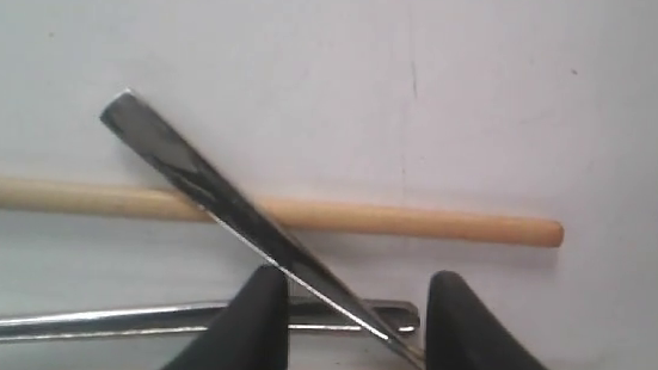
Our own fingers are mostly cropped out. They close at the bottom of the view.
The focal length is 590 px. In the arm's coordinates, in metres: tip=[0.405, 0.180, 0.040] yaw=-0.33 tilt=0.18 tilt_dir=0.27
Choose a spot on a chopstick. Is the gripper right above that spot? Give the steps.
Chopstick: at (6, 192)
Where the gripper would land: (355, 295)
Gap right in the picture ≈ -0.078 m
Gap up in the picture ≈ 0.027 m
Picture right, in the arm's axes = (cos(yaw), sin(yaw)) = (cos(-0.33), sin(-0.33)) = (0.946, -0.324)
Picture up, in the arm's axes = (-sin(yaw), cos(yaw)) = (0.324, 0.946)
Move = gap right · picture right + gap up · picture up = -0.078 · (0.946, -0.324) + 0.027 · (0.324, 0.946) = (-0.065, 0.051) m
New position = tip + move = (0.405, 0.180) + (-0.065, 0.051) = (0.340, 0.231) m
Distance to move = √((-0.065)² + 0.051²) = 0.083 m
Lined up (within 0.02 m)? 0.083 ≥ 0.02, so no
